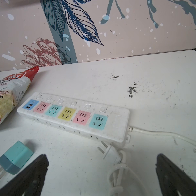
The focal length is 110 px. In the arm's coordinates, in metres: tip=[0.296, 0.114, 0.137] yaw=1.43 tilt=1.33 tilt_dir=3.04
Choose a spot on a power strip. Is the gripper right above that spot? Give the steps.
Power strip: pixel (74, 115)
Where the gripper would land: (111, 188)
Offset right in the picture ≈ -0.077 m
Offset up in the picture ≈ 0.134 m
Picture right, in the arm's axes = (cos(yaw), sin(yaw)) = (cos(1.43), sin(1.43)) = (0.140, 0.990)
Picture up, in the arm's axes = (-sin(yaw), cos(yaw)) = (-0.990, 0.140)
Move = offset right · picture right + offset up · picture up = -0.077 · (0.140, 0.990) + 0.134 · (-0.990, 0.140) = (-0.143, -0.057) m
Goal = tip + move = (0.296, 0.114) + (-0.143, -0.057) = (0.153, 0.057) m
Distance to move = √((-0.143)² + (-0.057)²) = 0.154 m
Lined up (within 0.02 m)? 0.154 ≥ 0.02, so no
